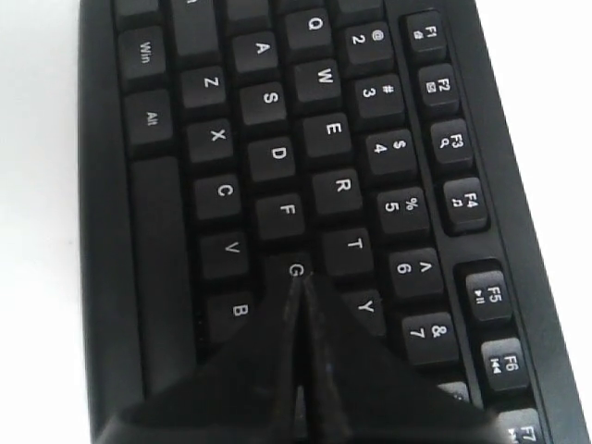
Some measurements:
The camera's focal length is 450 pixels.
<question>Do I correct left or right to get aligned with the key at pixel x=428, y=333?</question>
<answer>Right.</answer>
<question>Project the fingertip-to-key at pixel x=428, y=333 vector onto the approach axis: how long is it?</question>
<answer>0.9 cm.</answer>
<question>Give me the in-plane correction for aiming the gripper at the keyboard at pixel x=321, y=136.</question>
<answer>Right by 0.7 cm, up by 4.3 cm.</answer>
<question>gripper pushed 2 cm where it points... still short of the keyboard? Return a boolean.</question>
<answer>True</answer>
